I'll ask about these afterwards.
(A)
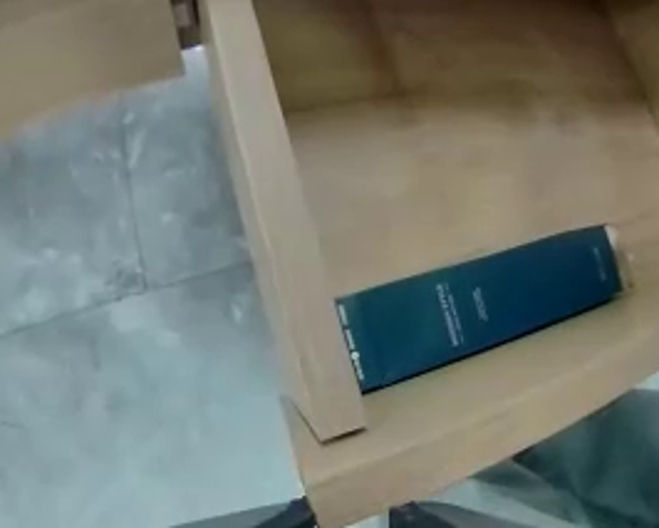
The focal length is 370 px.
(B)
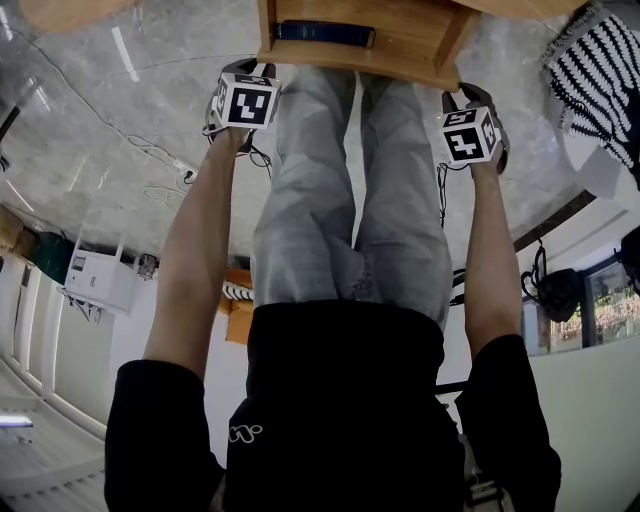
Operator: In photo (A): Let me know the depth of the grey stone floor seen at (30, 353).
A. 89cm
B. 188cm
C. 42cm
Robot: C. 42cm
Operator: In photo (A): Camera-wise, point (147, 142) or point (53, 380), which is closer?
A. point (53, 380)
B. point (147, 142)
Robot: A. point (53, 380)
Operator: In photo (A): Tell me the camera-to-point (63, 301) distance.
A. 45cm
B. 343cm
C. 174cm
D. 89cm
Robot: A. 45cm
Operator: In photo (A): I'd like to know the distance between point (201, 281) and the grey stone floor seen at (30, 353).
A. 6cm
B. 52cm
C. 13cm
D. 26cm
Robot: D. 26cm
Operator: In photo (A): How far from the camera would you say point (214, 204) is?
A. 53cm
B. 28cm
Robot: A. 53cm
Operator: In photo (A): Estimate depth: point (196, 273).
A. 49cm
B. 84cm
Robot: A. 49cm
